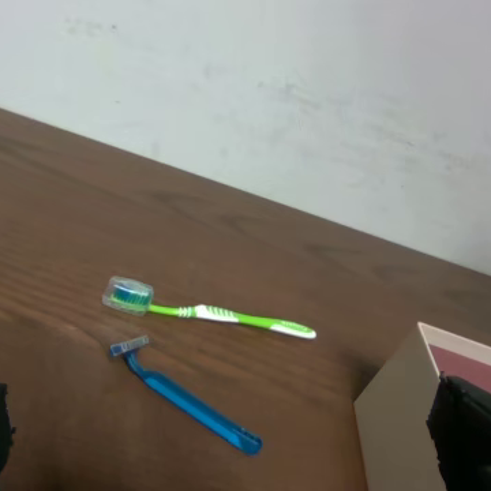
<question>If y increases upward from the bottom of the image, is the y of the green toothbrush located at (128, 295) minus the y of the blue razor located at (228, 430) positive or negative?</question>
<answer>positive</answer>
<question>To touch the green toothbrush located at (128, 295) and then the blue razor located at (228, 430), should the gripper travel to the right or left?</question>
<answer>right</answer>
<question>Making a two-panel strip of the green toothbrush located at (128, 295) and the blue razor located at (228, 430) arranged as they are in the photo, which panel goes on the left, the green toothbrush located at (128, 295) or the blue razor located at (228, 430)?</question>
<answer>the green toothbrush</answer>
